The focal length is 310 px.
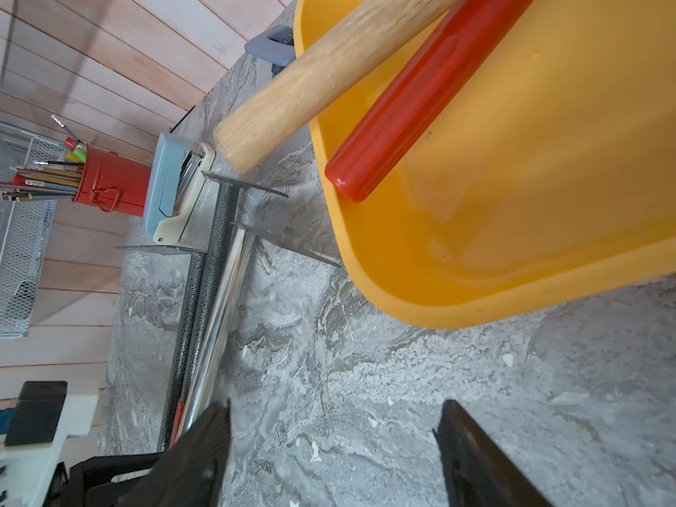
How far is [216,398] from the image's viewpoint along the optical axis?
0.340m

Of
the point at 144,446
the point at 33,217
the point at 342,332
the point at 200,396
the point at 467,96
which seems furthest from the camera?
the point at 33,217

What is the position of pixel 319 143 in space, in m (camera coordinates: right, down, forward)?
(-0.011, -0.059, 0.174)

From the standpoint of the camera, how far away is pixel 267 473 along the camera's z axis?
0.269 meters

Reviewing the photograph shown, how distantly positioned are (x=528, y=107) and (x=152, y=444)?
0.540m

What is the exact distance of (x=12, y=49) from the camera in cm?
44.7

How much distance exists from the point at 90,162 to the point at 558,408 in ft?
2.102

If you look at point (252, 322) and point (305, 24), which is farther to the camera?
point (252, 322)

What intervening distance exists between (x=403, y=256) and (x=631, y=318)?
0.329ft

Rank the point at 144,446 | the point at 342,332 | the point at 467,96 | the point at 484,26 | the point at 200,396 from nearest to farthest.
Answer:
the point at 484,26 < the point at 467,96 < the point at 342,332 < the point at 200,396 < the point at 144,446

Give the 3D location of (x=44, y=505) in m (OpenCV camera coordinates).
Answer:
(-0.199, 0.159, 0.212)

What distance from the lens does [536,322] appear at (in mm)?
156

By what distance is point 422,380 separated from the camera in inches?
7.54

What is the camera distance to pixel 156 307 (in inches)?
19.61

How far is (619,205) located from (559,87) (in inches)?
2.59

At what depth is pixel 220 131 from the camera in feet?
0.441

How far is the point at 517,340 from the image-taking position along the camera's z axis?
0.161 metres

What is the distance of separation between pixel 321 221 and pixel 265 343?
0.123 metres

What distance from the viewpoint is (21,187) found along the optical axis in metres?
0.425

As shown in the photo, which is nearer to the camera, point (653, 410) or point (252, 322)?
point (653, 410)

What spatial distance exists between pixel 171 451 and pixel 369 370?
6.23 inches

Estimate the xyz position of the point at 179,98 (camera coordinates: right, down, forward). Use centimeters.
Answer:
(-28.7, -26.1, 54.7)

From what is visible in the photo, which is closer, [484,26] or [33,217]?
[484,26]
